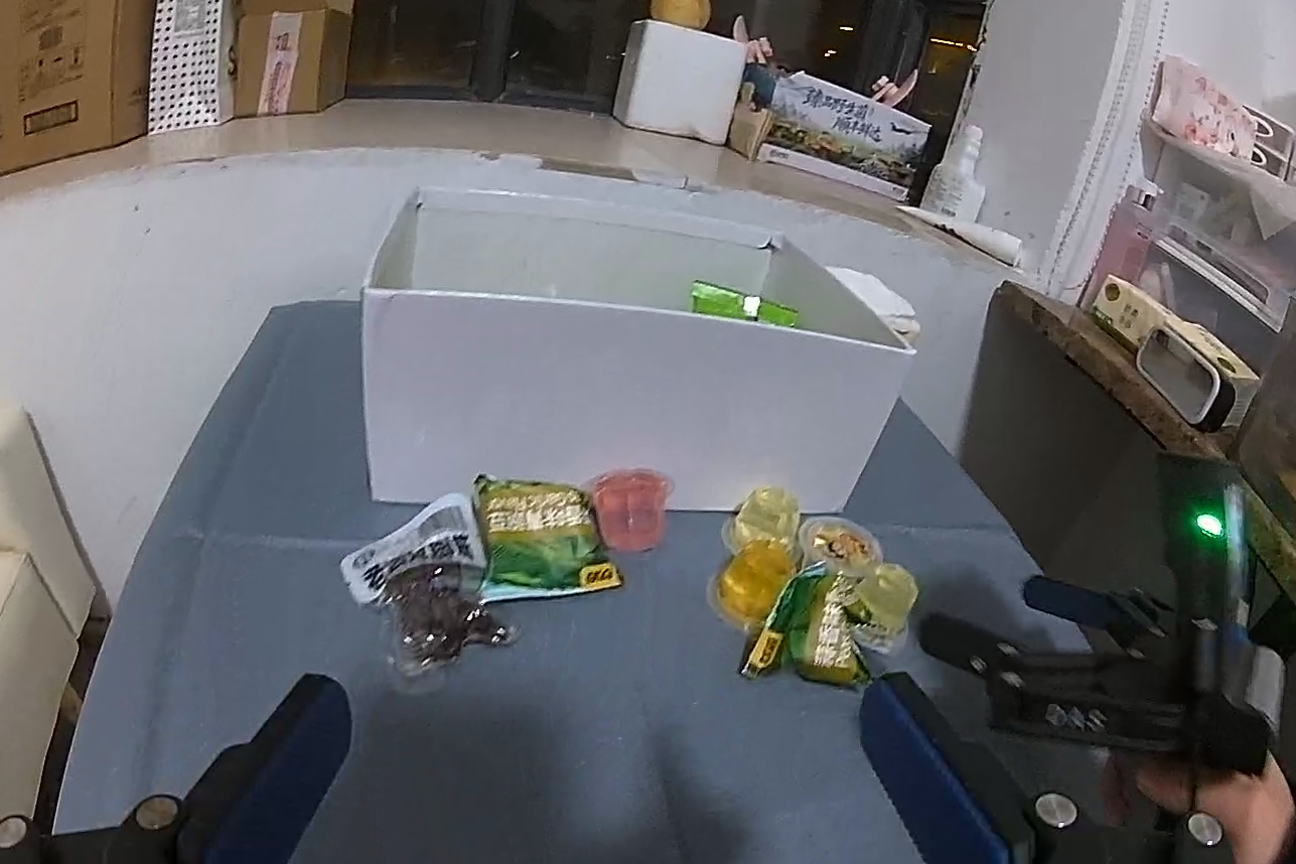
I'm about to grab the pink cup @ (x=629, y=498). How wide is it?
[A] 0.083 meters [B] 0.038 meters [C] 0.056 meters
[B]
